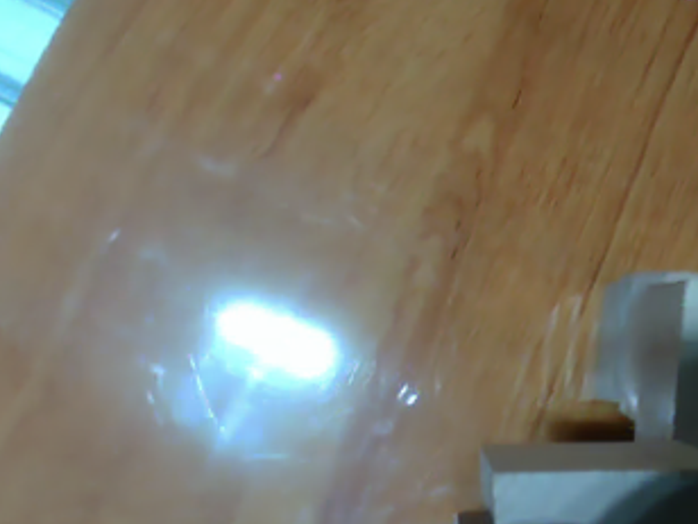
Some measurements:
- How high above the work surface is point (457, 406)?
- 0.0in
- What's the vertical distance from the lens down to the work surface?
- 17.6in
